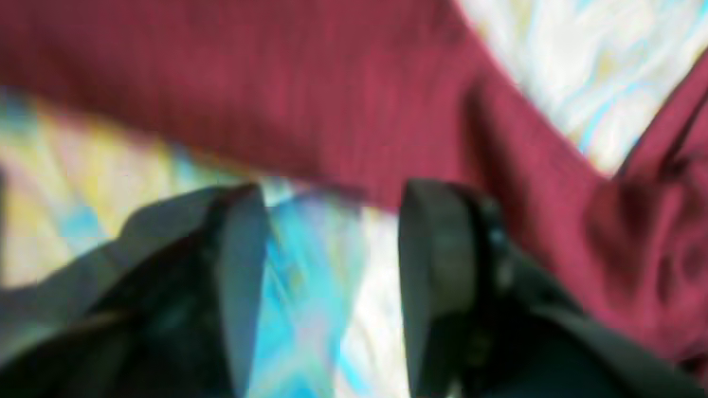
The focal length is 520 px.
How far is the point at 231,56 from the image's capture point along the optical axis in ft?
0.405

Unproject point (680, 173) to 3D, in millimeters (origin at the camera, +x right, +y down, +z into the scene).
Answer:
(131, -10, 209)

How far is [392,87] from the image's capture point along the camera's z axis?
14.5cm

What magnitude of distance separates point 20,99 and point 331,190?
7.0cm

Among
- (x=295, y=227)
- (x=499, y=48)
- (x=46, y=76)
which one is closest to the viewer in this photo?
(x=46, y=76)

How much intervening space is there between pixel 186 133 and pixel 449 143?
7.6cm

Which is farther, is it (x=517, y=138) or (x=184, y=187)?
(x=517, y=138)

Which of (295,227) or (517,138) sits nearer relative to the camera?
(295,227)

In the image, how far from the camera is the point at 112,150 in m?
0.110

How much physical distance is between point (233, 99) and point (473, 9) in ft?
0.266

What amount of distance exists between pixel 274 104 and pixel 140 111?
0.031 meters

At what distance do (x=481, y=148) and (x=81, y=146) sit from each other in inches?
4.32

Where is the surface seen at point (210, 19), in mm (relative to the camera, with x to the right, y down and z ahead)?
(-33, -41, 122)

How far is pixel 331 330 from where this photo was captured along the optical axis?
5.28 inches

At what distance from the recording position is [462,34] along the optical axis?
158 mm

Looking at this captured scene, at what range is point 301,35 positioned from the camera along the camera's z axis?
0.132m

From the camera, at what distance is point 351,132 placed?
0.139 m

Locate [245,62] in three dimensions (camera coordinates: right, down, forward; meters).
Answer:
(-0.026, -0.032, 0.125)

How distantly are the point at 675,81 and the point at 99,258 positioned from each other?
21.8 cm

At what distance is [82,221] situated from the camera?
0.349 feet

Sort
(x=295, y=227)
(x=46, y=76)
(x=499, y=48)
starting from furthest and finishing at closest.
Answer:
(x=499, y=48)
(x=295, y=227)
(x=46, y=76)

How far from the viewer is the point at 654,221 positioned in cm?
19.1

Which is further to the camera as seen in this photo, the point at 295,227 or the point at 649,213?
the point at 649,213
